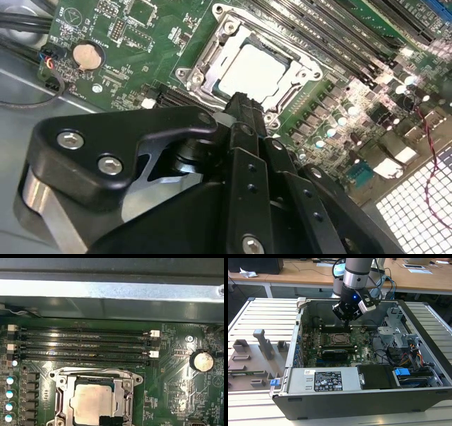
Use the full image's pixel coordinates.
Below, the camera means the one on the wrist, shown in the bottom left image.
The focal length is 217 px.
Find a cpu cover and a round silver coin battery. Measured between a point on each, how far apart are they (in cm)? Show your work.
Cpu cover: at (94, 374), depth ≈ 23.3 cm
Round silver coin battery: at (201, 361), depth ≈ 22.4 cm
Gap in the image plane ≈ 11.3 cm
Depth gap = 23.3 - 22.4 = 0.9 cm
Total distance = √(gap in the image plane² + depth gap²) = √(11.3² + 0.9²) = 11.3 cm
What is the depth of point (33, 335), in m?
0.237
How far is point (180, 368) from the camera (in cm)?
23.0
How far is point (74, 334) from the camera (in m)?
0.235
